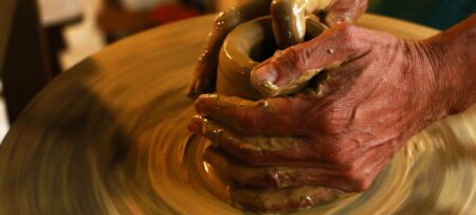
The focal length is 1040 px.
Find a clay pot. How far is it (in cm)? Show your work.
Position in the image: (251, 55)
Endpoints: (217, 84), (310, 19)
Apparent span = √((310 - 217)² + (84 - 19)²) = 113 px
Physical span ≈ 8.0 cm
Distance from the camera = focal length · physical span / apparent span = 1040 · 8.0 / 113 = 73.6 cm
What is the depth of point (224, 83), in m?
0.731
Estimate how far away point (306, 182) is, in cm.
72.3
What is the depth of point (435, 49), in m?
0.777
